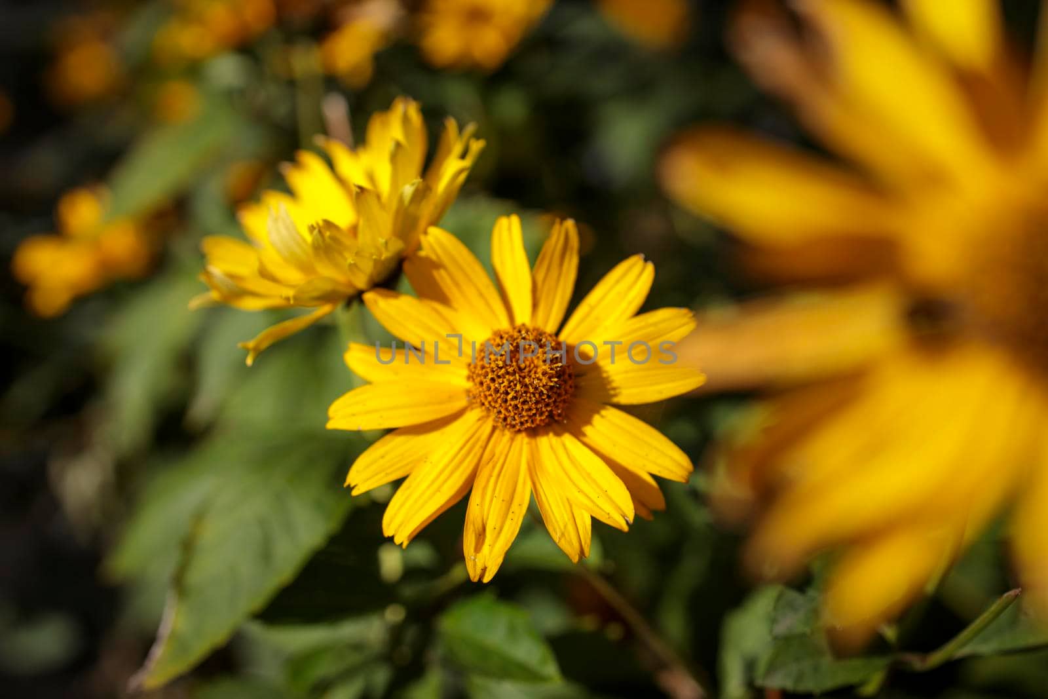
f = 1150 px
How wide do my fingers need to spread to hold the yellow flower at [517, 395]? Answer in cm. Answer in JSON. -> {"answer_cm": 6.7}
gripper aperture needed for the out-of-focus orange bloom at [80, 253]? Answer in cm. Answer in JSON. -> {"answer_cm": 4.5}
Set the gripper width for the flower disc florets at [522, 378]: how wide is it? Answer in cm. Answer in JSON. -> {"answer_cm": 1.9}
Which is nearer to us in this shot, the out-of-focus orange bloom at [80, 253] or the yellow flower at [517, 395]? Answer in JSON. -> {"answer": "yellow flower"}
